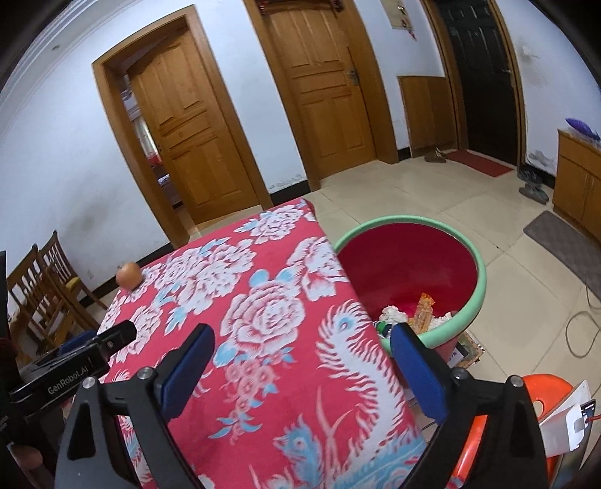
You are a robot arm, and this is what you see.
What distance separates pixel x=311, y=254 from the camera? 341 mm.
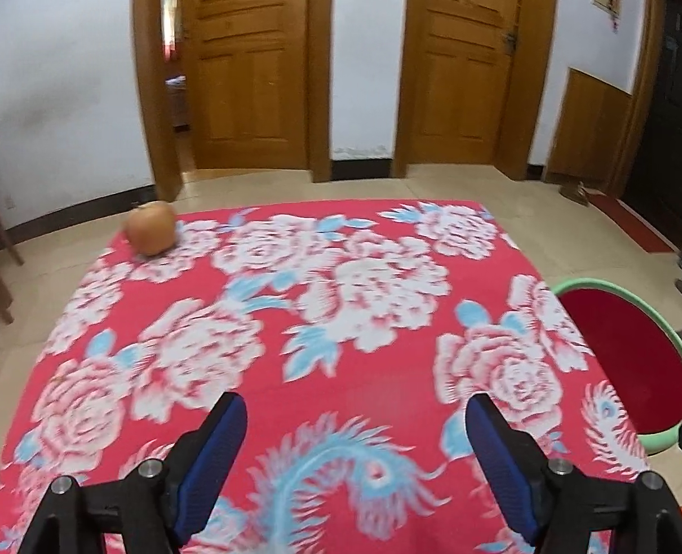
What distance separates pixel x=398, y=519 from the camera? 166 mm.
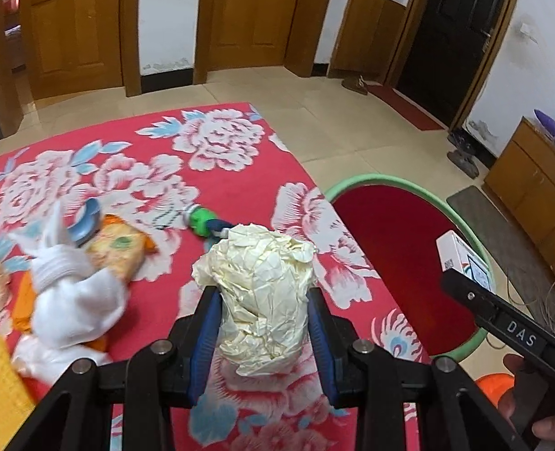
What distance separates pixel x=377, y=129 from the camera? 1642 mm.
